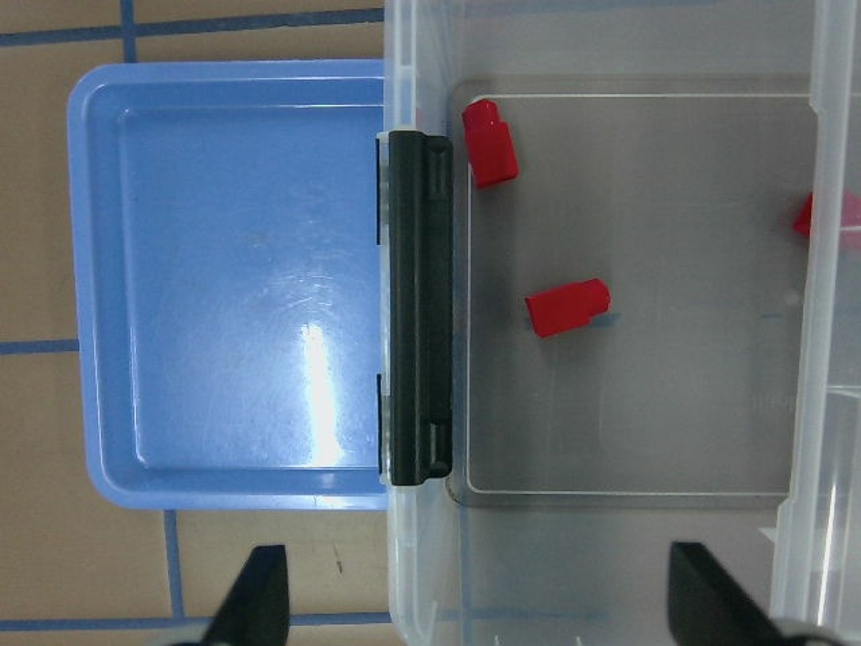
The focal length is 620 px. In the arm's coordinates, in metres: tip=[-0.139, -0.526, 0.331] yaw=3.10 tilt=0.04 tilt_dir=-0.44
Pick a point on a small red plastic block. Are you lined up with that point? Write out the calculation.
Small red plastic block: pixel (563, 308)
Where the gripper would land: (464, 361)
Offset right in the image ~ 0.069 m
Offset up in the image ~ 0.043 m
Image right, in the arm's axes = (cos(yaw), sin(yaw)) = (cos(3.10), sin(3.10)) = (-0.999, 0.042)
Image up, in the arm's axes = (-sin(yaw), cos(yaw)) = (-0.042, -0.999)
Move = offset right * image right + offset up * image up = 0.069 * (-0.999, 0.042) + 0.043 * (-0.042, -0.999) = (-0.071, -0.040) m
New position = tip + move = (-0.139, -0.526) + (-0.071, -0.040) = (-0.210, -0.566) m
Distance to move = sqrt((-0.071)**2 + (-0.040)**2) = 0.081 m
Lined up (within 0.02 m)? 0.081 >= 0.02, so no
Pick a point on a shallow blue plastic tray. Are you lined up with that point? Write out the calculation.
Shallow blue plastic tray: pixel (225, 194)
Where the gripper would land: (464, 361)
Offset right in the image ~ -0.185 m
Offset up in the image ~ 0.130 m
Image right, in the arm's axes = (cos(yaw), sin(yaw)) = (cos(3.10), sin(3.10)) = (-0.999, 0.042)
Image up, in the arm's axes = (-sin(yaw), cos(yaw)) = (-0.042, -0.999)
Move = offset right * image right + offset up * image up = -0.185 * (-0.999, 0.042) + 0.130 * (-0.042, -0.999) = (0.179, -0.138) m
New position = tip + move = (-0.139, -0.526) + (0.179, -0.138) = (0.040, -0.664) m
Distance to move = sqrt(0.179**2 + (-0.138)**2) = 0.226 m
Lined up (within 0.02 m)? 0.226 >= 0.02, so no
